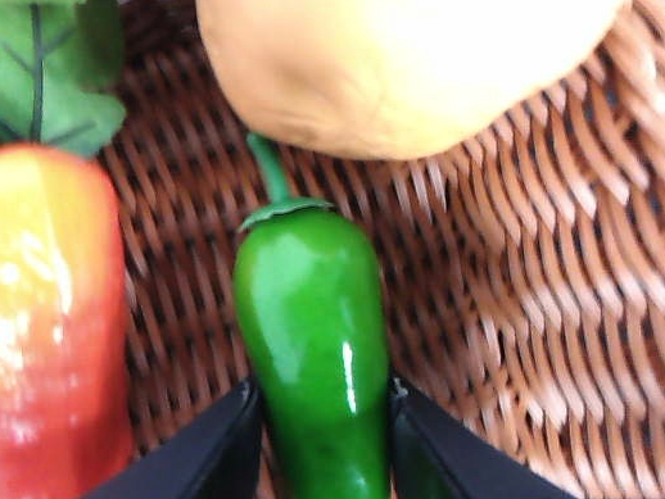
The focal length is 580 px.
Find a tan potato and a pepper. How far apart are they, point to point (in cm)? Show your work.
Tan potato: pixel (411, 50), depth ≈ 9.0 cm
Pepper: pixel (317, 391), depth ≈ 11.2 cm
Gap across the image ≈ 5.9 cm
Depth gap = 11.2 - 9.0 = 2.2 cm
Straight-line distance = √(gap across the image² + depth gap²) = √(5.9² + 2.2²) = 6.3 cm
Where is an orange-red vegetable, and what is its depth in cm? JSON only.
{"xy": [26, 320], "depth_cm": 12.0}
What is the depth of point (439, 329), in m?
0.160
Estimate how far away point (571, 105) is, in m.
0.125
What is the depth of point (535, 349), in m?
0.147
